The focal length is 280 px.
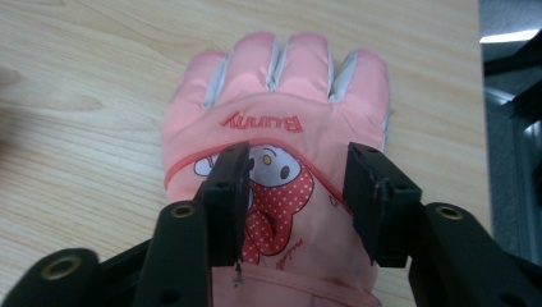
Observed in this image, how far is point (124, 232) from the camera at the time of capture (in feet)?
0.424

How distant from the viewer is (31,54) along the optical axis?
16.6 centimetres

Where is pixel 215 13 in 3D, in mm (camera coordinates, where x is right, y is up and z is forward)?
(-40, 101, 200)

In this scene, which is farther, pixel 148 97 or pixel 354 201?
pixel 148 97

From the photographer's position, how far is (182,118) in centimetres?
12.2

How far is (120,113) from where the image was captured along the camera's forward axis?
156 mm

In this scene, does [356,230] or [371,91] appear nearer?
[356,230]

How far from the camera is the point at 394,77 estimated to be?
0.630ft

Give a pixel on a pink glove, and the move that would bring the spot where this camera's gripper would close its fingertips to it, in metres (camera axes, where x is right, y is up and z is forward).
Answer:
(281,159), offset (-0.005, 0.005, -0.022)

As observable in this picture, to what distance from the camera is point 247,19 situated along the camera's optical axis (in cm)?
20.1

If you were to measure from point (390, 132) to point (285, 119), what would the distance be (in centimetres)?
8.7

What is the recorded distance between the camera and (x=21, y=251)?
12.1 centimetres

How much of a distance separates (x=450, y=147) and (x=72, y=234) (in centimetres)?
21.1

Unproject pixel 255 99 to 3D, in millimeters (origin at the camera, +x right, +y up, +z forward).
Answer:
(-7, 24, 122)

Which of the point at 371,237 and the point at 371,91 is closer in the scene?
the point at 371,237

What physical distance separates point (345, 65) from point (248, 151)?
7.7 cm

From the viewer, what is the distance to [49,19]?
18.0 centimetres

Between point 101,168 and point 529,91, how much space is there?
4.292 ft
